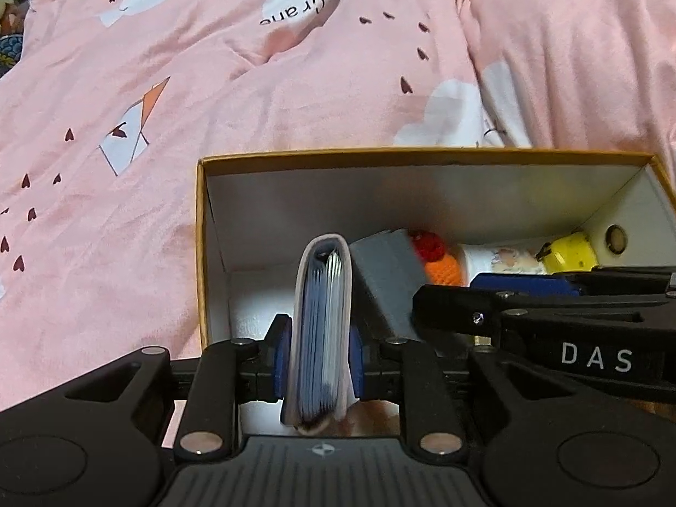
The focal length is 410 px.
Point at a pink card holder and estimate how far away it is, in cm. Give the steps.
Location: (323, 327)
Edges: (292, 329), (350, 336)
Span in pixels = √((350 − 292)² + (336 − 329)²) = 58 px
Physical span ≈ 1.7 cm
Depth = focal length × physical span ÷ span in pixels = 410 × 1.7 ÷ 58 = 12.0 cm
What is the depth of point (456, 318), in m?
0.141
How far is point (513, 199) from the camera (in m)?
0.231
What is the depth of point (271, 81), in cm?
30.9
